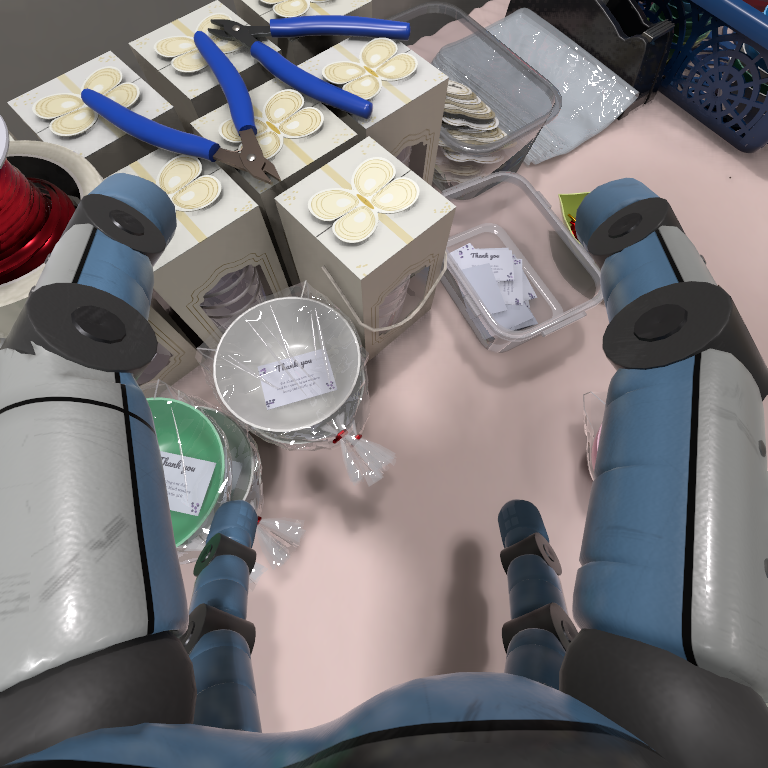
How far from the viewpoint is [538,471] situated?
0.928 ft

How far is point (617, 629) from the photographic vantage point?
42mm

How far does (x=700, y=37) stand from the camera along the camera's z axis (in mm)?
393

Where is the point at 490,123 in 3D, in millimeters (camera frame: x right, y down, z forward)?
(101, -247, 372)

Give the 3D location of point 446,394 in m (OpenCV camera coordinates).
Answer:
(0.048, 0.008, 0.302)

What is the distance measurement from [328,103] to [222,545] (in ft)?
0.830

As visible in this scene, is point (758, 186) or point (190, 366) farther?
point (758, 186)

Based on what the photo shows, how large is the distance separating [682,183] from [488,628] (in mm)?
432

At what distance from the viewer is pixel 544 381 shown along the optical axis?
307 millimetres

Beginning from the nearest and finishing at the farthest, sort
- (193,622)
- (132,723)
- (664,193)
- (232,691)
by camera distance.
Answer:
(132,723)
(232,691)
(193,622)
(664,193)

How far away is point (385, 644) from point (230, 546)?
15.5 cm

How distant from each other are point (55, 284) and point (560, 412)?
0.999ft

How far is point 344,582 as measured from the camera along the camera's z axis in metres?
0.257

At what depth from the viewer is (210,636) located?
0.359ft

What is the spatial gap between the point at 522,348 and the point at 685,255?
0.837ft

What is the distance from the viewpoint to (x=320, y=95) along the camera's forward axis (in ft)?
0.789

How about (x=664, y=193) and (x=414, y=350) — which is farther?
(x=664, y=193)

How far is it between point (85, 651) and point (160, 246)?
0.077 m

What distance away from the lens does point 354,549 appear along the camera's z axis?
264 mm

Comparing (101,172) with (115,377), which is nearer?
(115,377)

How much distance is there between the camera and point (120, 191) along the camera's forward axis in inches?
3.44

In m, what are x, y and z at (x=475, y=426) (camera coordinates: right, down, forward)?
(0.068, 0.032, 0.294)

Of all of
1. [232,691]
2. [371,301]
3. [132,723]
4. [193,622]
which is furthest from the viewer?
[371,301]
